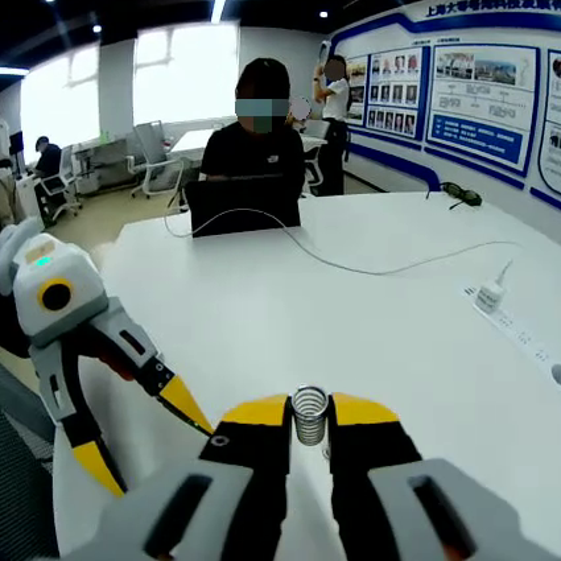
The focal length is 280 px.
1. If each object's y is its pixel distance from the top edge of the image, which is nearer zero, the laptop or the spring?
the laptop
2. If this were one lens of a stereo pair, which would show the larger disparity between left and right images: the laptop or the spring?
the spring
